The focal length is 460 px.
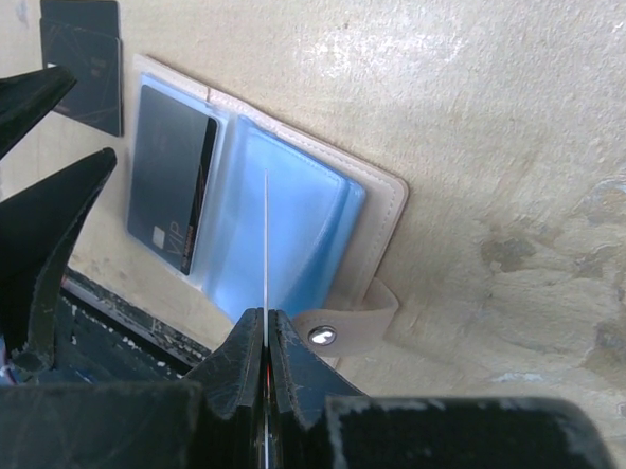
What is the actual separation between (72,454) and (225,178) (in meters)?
0.185

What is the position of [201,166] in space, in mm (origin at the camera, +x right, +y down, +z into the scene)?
(-52, -32, 212)

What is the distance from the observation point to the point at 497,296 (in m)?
0.157

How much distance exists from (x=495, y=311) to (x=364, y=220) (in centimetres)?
5.5

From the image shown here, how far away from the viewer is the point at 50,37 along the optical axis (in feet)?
0.901

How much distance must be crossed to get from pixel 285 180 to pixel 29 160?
0.259m

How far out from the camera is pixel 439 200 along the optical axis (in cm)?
16.0

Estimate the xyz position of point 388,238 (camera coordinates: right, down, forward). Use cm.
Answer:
(2.7, 0.2, 17.3)

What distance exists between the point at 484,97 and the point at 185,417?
0.457 feet

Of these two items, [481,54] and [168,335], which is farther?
[168,335]

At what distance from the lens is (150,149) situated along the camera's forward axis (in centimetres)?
23.0

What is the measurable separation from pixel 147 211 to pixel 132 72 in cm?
7.4

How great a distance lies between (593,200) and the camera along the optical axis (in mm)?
135

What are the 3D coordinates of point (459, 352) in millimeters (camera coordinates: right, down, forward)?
(52, 43, 170)

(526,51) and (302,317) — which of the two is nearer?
(526,51)

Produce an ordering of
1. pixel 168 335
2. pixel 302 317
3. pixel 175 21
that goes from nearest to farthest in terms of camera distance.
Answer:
1. pixel 302 317
2. pixel 175 21
3. pixel 168 335

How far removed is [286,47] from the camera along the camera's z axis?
0.592 ft

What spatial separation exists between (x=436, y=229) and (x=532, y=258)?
3.1 cm

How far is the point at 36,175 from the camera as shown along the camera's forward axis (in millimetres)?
337

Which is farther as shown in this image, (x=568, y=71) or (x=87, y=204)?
(x=87, y=204)

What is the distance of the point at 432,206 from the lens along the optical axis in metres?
0.162

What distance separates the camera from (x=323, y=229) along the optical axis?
7.14 inches

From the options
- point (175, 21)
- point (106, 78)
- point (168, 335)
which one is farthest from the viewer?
point (168, 335)
